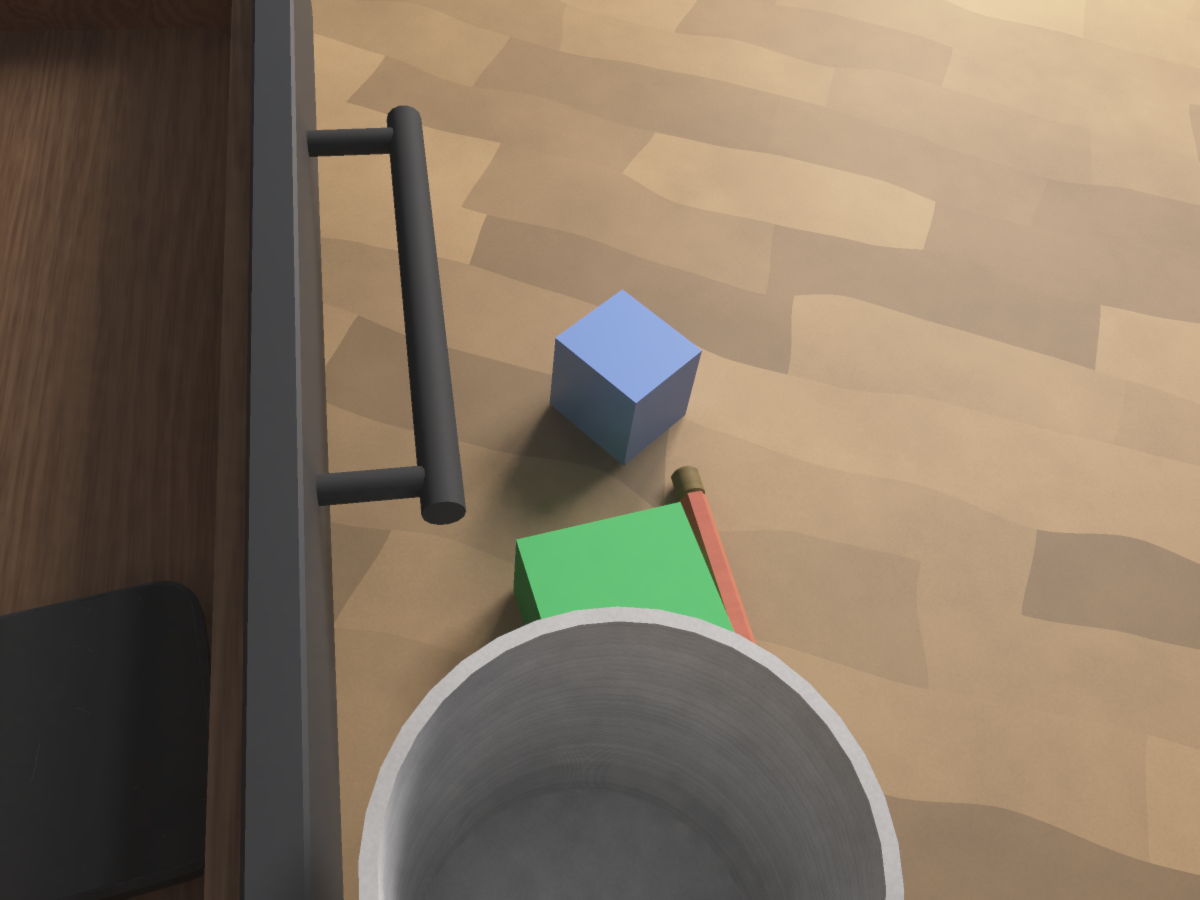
What's the depth of the block at (623, 376) in this frame in mm? -> 328 mm.
What's the depth to pixel (989, 68) in mm? -> 487 mm.
Estimate depth: pixel (814, 695). I need it in mm. -> 201 mm.
How far do you reckon pixel (109, 479) is from the block at (623, 376) in mm? -> 146 mm.
Is pixel (872, 205) further away from the camera than pixel (470, 711)? -> Yes.
camera distance: pixel (109, 479) less than pixel (45, 20)? -> Yes.
Estimate the camera's range to pixel (115, 579). I need it in mm. -> 289 mm.
